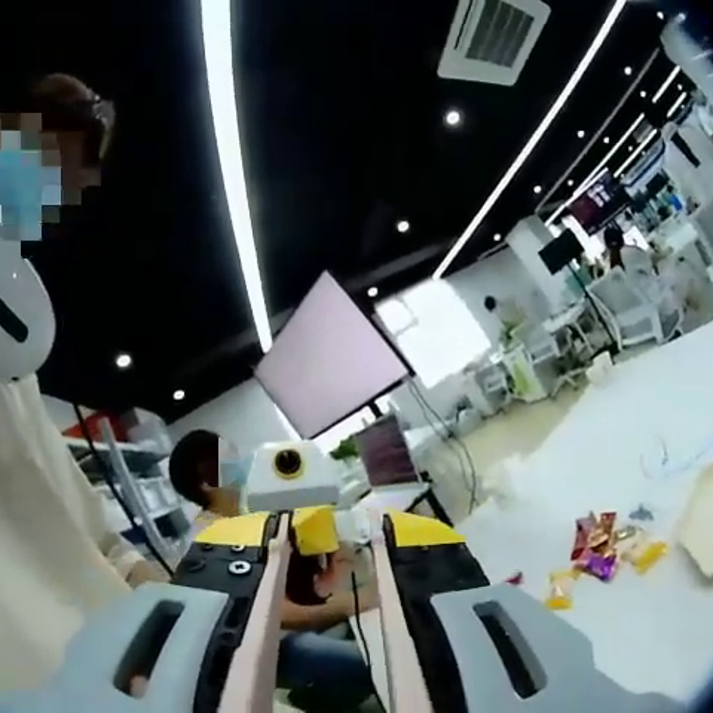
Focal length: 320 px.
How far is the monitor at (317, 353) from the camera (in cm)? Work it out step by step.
True size ≈ 35.1 cm
Edges: (289, 317), (360, 407)
Size in pixels = √((360 − 289)² + (407 − 317)²) = 115 px
Depth = focal length × true size ÷ size in pixels = 320 × 35.1 ÷ 115 = 97.7 cm
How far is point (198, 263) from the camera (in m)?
2.568
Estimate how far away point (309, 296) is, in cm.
87.9
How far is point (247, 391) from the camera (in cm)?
466.9
